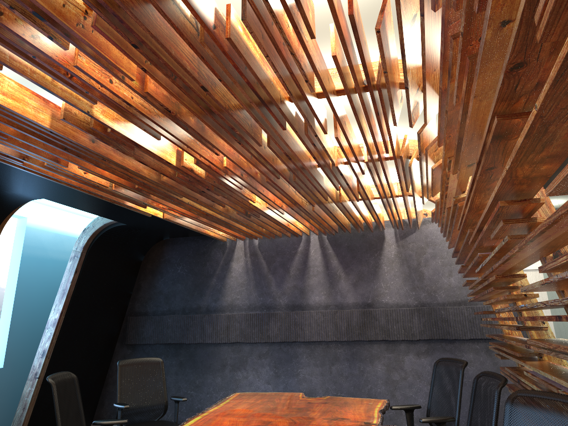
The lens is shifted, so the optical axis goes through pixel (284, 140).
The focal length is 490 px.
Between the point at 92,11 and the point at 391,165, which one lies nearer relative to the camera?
the point at 92,11

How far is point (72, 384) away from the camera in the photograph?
4.14m

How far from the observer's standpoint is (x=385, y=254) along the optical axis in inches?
304

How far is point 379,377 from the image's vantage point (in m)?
7.17

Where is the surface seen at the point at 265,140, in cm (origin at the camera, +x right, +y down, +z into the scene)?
(-16, 0, 430)

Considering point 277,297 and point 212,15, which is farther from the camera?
point 277,297

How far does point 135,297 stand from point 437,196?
5619 millimetres

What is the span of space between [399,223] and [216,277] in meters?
3.24

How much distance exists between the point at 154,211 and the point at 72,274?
6.73 feet

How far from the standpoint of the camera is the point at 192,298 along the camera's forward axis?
27.4 ft

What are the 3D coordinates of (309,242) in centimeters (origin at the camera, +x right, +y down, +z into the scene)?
(42, 172, 813)

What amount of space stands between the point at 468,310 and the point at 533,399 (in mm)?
5153

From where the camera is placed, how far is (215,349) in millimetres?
7962

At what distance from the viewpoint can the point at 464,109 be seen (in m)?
2.48

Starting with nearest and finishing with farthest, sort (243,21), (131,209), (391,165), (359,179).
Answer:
(243,21) < (359,179) < (131,209) < (391,165)

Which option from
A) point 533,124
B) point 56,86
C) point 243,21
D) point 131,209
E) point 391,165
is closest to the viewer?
point 533,124

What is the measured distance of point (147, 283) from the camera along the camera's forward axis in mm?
8681

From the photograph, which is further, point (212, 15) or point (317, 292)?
point (317, 292)

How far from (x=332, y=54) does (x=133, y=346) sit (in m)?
7.54

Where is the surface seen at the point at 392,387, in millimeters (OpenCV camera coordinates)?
(1577, 3599, 7076)

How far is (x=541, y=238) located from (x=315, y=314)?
6109 millimetres

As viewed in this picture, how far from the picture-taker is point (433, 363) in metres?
7.04

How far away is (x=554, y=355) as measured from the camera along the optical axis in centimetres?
258
